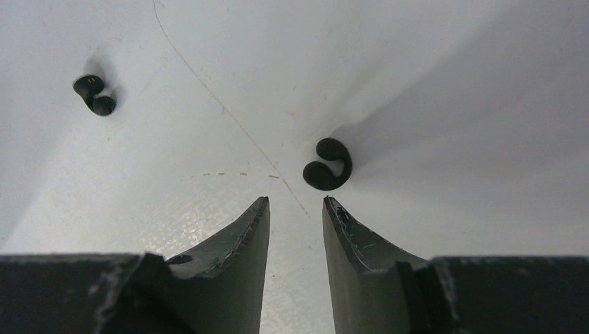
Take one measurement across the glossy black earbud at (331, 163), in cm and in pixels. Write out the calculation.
Real size ≈ 2.7 cm
Opposite edges: (318, 189), (342, 144)
Apparent size = √((342 - 318)² + (189 - 144)²) = 51 px
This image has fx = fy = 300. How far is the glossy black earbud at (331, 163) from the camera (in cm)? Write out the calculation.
Depth = focal length × real size / apparent size = 300 × 2.7 / 51 = 15.9 cm
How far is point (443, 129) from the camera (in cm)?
13.7
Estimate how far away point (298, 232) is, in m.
0.18
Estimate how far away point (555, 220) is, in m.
0.13
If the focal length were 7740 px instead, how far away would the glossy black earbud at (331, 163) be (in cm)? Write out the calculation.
Depth = focal length × real size / apparent size = 7740 × 2.7 / 51 = 409.8 cm
